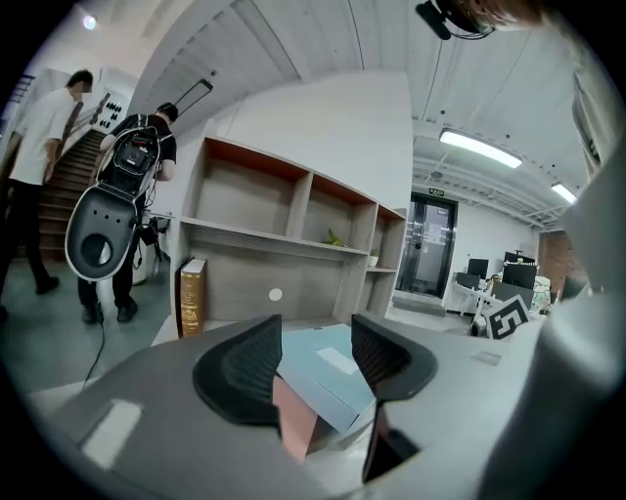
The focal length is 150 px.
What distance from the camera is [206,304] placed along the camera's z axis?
0.416 metres

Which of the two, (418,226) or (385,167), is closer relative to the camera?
(385,167)

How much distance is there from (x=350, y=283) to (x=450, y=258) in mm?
3831

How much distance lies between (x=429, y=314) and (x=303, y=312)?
11.449 feet

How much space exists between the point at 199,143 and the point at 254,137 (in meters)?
0.248

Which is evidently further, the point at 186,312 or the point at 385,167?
the point at 385,167

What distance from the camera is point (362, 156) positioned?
0.674 m

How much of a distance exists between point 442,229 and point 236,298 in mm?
4239

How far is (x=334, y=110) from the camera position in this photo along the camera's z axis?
22.52 inches

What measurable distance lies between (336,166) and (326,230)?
0.300 m

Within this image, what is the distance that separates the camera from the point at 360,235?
610mm

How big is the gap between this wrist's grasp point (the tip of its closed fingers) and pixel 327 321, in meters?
0.583

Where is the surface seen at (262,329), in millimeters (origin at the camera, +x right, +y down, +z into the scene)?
(-28, 44, 70)

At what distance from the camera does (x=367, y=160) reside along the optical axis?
0.689 m

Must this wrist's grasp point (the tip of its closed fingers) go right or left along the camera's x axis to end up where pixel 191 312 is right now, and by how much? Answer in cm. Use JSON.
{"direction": "left", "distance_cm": 29.9}

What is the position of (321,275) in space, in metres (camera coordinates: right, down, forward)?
(0.027, 0.122, 0.627)

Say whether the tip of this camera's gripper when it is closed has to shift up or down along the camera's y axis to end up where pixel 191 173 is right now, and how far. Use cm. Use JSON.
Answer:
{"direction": "up", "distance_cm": 22.3}

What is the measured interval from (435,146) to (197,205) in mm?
2877

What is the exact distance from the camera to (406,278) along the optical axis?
321.9 cm

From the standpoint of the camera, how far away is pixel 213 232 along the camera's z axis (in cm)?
39.7

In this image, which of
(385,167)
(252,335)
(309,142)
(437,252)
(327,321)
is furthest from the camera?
(437,252)

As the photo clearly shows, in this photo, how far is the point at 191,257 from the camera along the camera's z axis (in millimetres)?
380

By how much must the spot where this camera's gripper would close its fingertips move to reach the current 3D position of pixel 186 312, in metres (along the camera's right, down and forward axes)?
(-0.309, 0.100, 0.153)

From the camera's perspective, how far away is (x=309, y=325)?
0.561 metres

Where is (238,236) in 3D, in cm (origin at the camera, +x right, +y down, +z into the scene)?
(-24.3, -3.4, 43.6)

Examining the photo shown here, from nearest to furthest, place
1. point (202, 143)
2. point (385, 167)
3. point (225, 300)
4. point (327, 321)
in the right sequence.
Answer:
point (202, 143), point (225, 300), point (327, 321), point (385, 167)

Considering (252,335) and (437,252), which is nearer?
(252,335)
